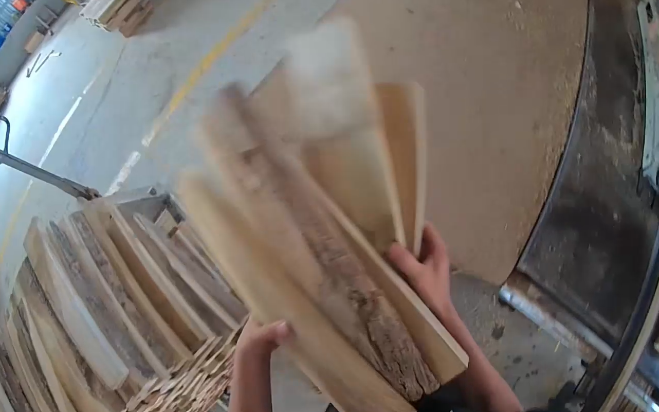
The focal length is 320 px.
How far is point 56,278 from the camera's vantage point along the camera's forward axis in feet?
1.523

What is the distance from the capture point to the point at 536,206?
2.021 ft

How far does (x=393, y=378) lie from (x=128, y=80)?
2.816 metres

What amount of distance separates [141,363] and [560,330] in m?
0.889

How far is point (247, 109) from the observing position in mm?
385

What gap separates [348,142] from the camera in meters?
0.413

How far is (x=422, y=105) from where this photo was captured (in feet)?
1.329

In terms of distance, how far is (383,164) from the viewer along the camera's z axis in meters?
0.403

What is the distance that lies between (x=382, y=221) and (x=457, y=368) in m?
0.209

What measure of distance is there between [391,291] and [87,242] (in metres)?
0.656

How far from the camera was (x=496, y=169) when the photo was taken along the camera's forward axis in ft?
2.134

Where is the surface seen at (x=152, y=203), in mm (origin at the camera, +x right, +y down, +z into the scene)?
(-919, -13, 1465)

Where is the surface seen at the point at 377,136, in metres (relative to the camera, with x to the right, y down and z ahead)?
(0.063, -0.089, 0.402)

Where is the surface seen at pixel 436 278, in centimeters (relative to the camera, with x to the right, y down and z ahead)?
(14.0, 9.3, 38.7)

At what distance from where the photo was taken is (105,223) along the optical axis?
637 millimetres

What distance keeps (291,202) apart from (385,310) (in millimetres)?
165

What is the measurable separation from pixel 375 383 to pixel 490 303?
49.71 inches

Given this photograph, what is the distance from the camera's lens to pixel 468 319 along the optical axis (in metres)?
1.291
